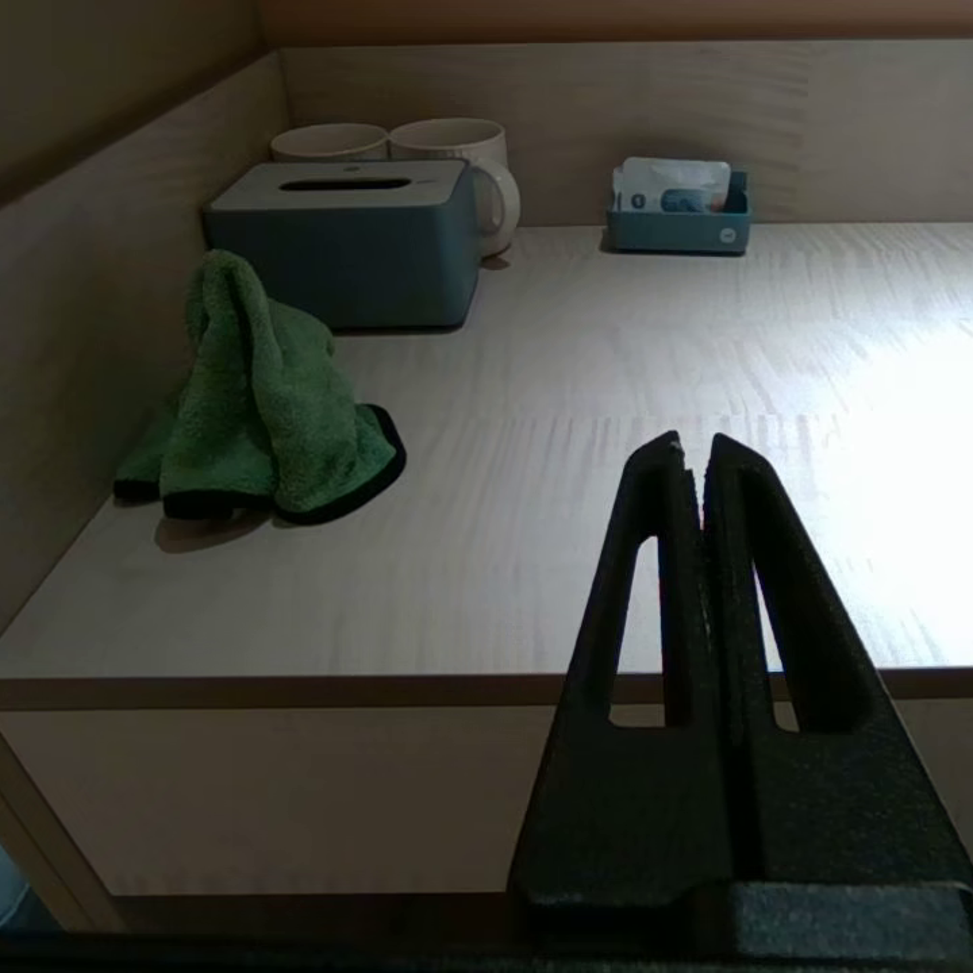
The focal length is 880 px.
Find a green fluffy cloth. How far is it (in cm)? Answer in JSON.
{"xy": [262, 441], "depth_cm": 44.4}
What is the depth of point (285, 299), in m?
0.594
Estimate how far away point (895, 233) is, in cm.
76.2
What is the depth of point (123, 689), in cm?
36.5
